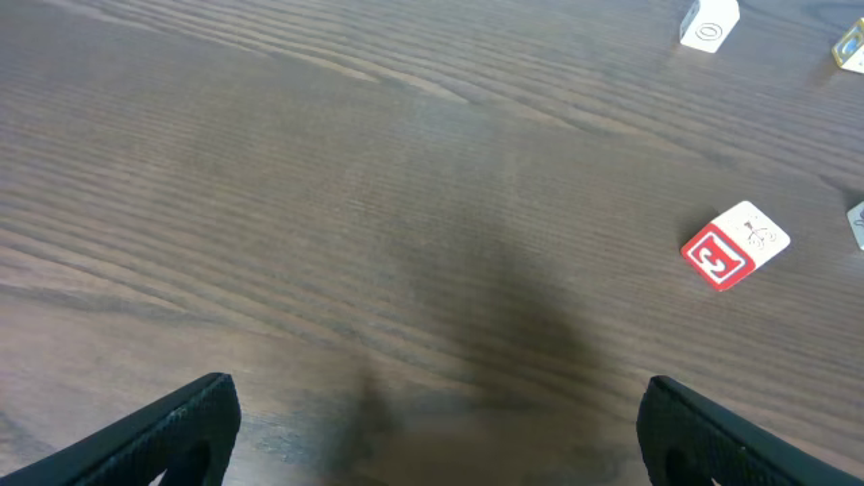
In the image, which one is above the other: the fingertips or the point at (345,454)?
In the image, the fingertips are above the point at (345,454).
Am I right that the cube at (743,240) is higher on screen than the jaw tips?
Yes.
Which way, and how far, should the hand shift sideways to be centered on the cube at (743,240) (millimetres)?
150 mm right, roughly.
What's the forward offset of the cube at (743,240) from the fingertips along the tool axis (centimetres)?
I'd say 12.0 cm.
